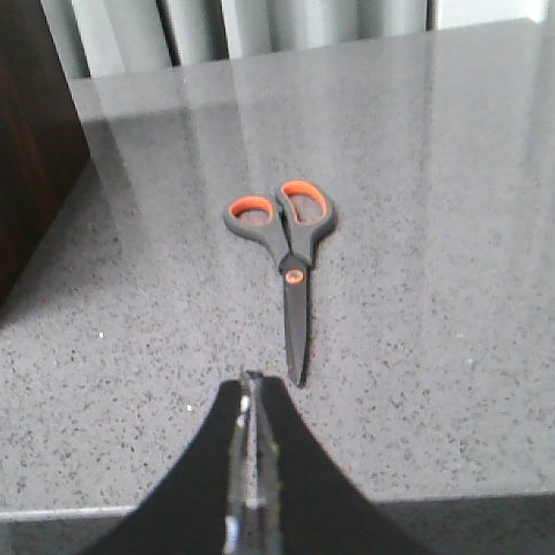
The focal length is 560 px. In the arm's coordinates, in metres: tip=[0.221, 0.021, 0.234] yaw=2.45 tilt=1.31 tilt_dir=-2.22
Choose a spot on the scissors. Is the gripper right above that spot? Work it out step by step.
Scissors: at (288, 248)
Where the gripper would land: below the picture
Offset right in the picture ≈ 0.007 m
Offset up in the picture ≈ 0.230 m
Picture right, in the arm's axes = (cos(yaw), sin(yaw)) = (cos(2.45), sin(2.45)) = (-0.770, 0.638)
Picture up, in the arm's axes = (-sin(yaw), cos(yaw)) = (-0.638, -0.770)
Move = offset right × picture right + offset up × picture up = 0.007 × (-0.770, 0.638) + 0.230 × (-0.638, -0.770) = (-0.152, -0.173) m
Target = tip + move = (0.221, 0.021) + (-0.152, -0.173) = (0.069, -0.152) m
Distance to move = √((-0.152)² + (-0.173)²) = 0.230 m
Lined up (within 0.02 m)? 0.230 ≥ 0.02, so no
